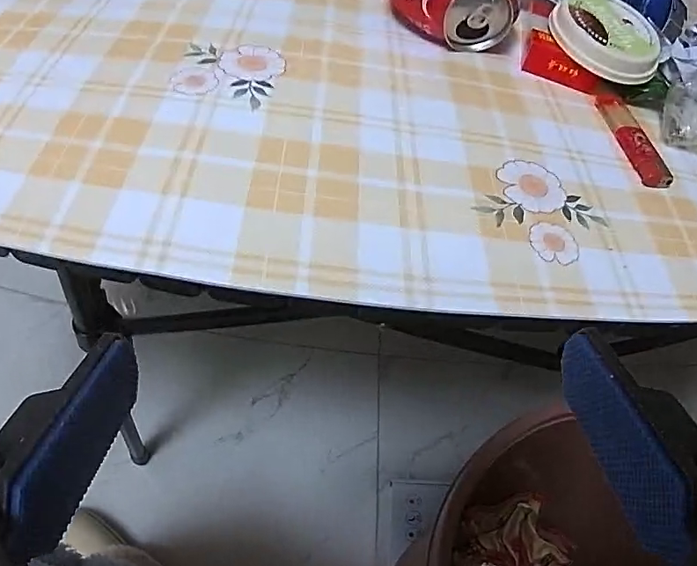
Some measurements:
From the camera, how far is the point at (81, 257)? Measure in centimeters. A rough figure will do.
19 centimeters
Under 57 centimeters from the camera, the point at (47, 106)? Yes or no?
Yes
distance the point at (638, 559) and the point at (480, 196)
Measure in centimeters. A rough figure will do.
40 centimeters
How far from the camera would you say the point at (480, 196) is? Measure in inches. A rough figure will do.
10 inches
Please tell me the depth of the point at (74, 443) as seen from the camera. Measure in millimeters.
80 millimeters
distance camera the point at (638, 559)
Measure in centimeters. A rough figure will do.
41 centimeters
